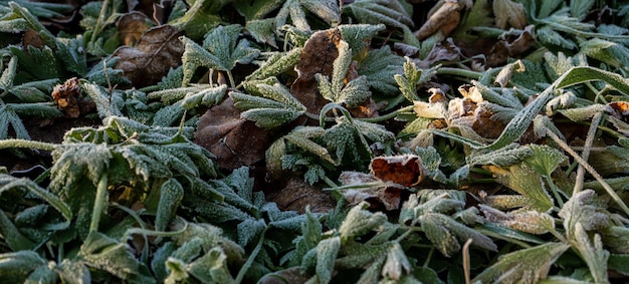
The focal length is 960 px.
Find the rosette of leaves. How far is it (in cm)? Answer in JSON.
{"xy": [129, 169], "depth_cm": 52.2}
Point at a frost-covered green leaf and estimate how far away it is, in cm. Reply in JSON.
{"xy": [217, 52], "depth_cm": 65.6}
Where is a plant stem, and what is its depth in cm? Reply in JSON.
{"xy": [587, 152], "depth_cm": 58.8}
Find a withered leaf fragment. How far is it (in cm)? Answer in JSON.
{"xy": [315, 65], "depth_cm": 63.7}
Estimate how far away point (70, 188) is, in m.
0.515
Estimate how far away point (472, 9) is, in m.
0.727
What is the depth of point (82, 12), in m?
0.741
